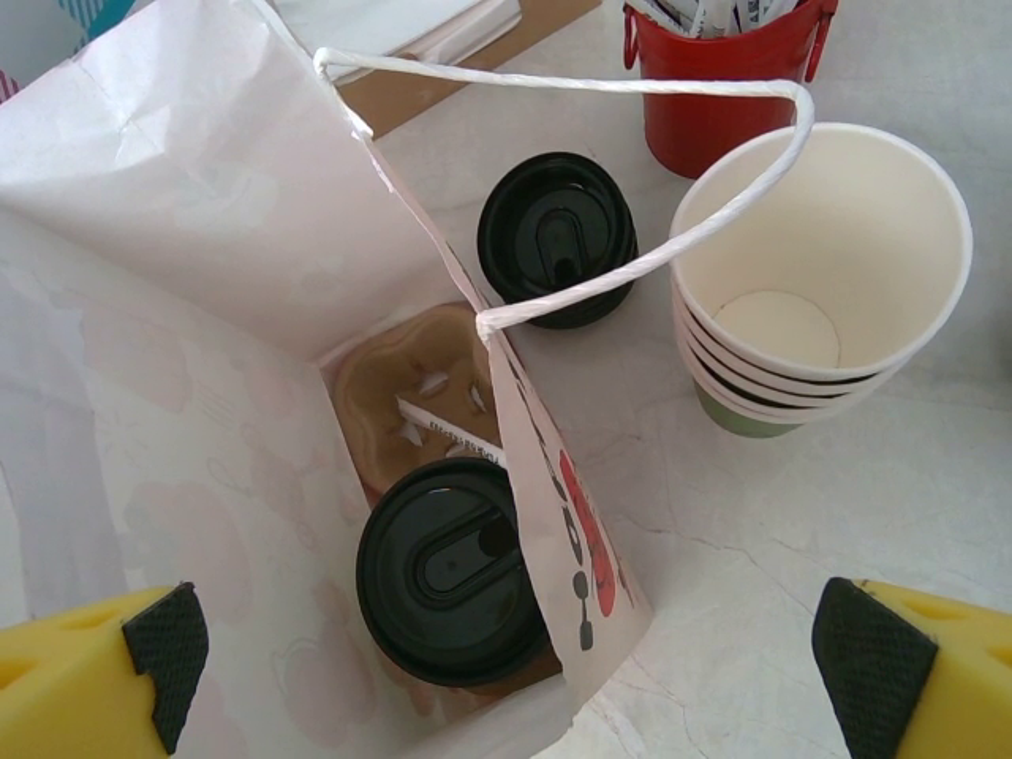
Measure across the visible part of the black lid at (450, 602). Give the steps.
Real size ≈ 8.5 cm
Opposite edges: (416, 470), (471, 684)
Apparent size = √((471 − 416)² + (684 − 470)²) = 221 px
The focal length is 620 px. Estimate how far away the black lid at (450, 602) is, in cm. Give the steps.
Depth = focal length × real size ÷ apparent size = 620 × 8.5 ÷ 221 = 23.8 cm
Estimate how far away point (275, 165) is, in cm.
22.9
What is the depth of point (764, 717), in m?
0.309
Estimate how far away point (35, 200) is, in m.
0.204
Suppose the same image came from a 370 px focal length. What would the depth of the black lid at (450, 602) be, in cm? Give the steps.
Depth = focal length × real size ÷ apparent size = 370 × 8.5 ÷ 221 = 14.2 cm
